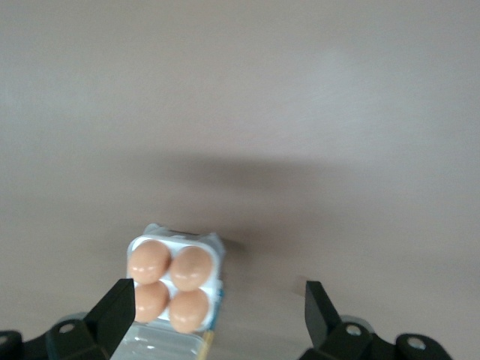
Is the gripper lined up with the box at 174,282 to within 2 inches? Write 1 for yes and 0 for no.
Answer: 0
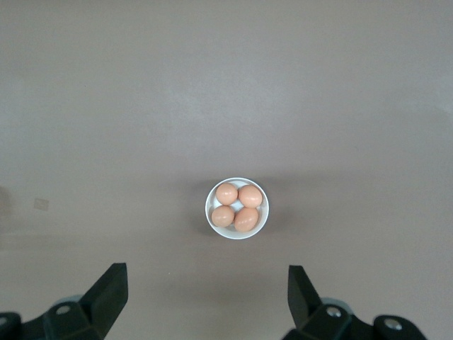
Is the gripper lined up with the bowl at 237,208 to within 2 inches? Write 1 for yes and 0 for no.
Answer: 0
